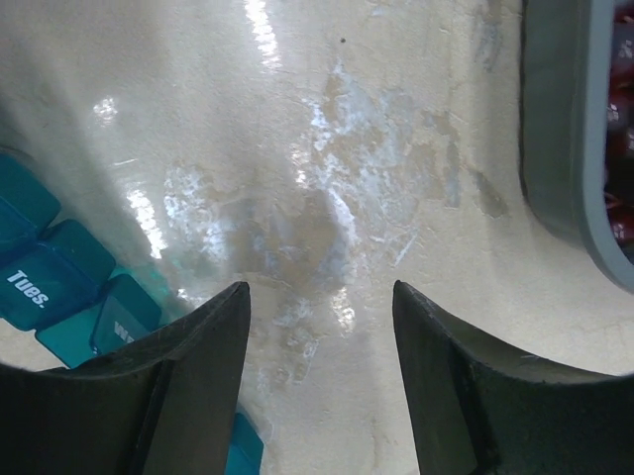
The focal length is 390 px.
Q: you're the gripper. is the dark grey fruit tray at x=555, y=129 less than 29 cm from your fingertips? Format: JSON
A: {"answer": true}
